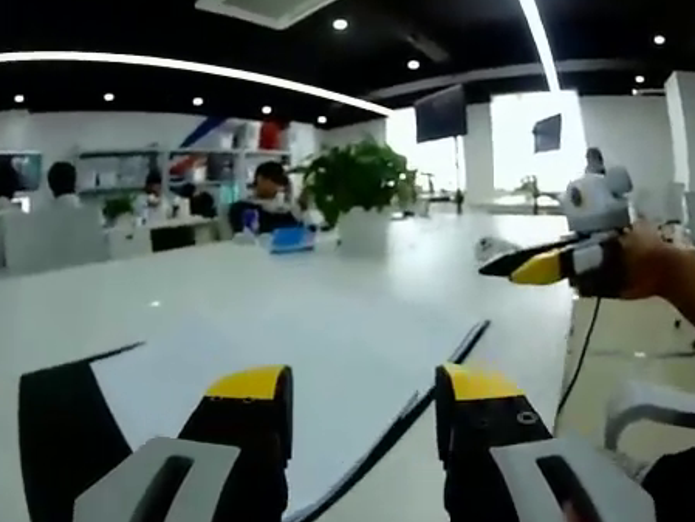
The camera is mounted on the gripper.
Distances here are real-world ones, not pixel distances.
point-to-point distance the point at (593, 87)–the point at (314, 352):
609 centimeters
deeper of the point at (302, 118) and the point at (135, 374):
the point at (302, 118)
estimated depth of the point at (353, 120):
617 centimeters
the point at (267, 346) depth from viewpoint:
35 centimeters
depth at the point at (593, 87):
373 centimeters
